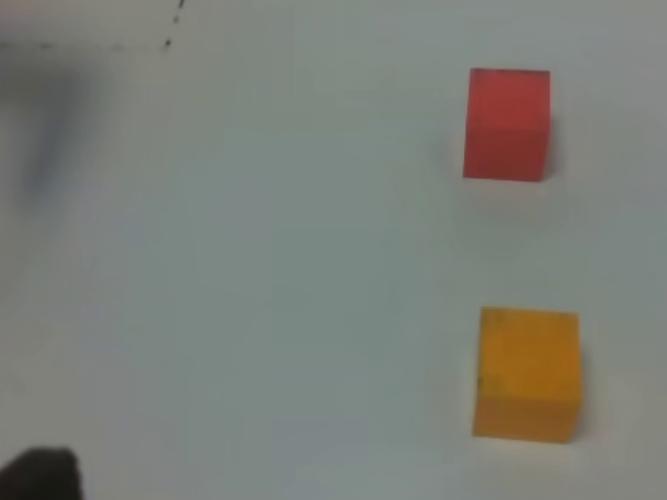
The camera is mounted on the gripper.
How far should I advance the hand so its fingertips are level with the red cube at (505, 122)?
~327 mm
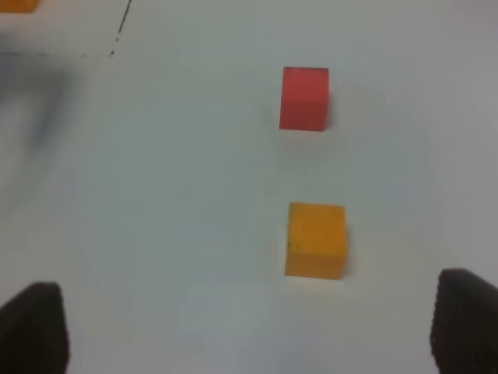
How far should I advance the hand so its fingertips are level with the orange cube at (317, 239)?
~209 mm
